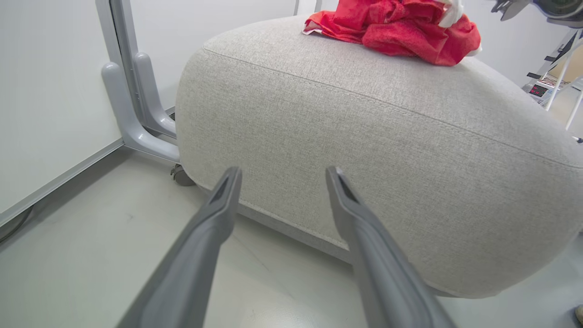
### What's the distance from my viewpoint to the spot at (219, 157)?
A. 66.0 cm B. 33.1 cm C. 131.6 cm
B. 33.1 cm

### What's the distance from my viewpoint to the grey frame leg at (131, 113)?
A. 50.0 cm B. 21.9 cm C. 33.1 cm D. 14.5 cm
A. 50.0 cm

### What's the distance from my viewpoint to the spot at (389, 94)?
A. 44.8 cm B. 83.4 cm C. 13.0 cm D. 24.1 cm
D. 24.1 cm

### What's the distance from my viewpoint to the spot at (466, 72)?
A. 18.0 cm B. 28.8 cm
B. 28.8 cm

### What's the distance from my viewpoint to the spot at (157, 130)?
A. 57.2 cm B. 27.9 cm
A. 57.2 cm

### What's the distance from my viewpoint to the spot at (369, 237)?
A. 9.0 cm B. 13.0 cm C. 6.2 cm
C. 6.2 cm

